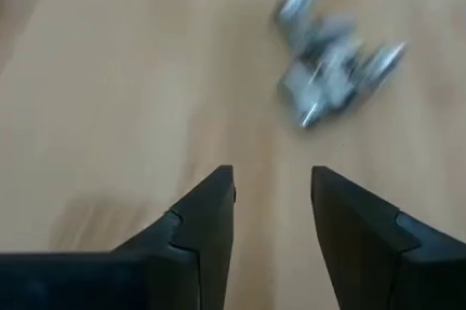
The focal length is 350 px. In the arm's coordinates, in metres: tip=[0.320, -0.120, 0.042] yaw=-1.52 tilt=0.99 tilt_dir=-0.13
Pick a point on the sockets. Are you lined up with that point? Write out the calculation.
Sockets: at (331, 73)
Spot straight below the gripper: (231, 233)
Error right in the image ≈ 0.056 m
Error up in the image ≈ 0.094 m
Image right, in the arm's axes = (cos(yaw), sin(yaw)) = (cos(-1.52), sin(-1.52)) = (0.051, -0.999)
Image up, in the arm's axes = (-sin(yaw), cos(yaw)) = (0.999, 0.051)
Move = error right × image right + error up × image up = 0.056 × (0.051, -0.999) + 0.094 × (0.999, 0.051) = (0.097, -0.051) m
Goal = tip + move = (0.320, -0.120) + (0.097, -0.051) = (0.417, -0.171) m
Length of the move = √(0.097² + (-0.051)²) = 0.110 m
Lined up (within 0.02 m)? 0.110 ≥ 0.02, so no
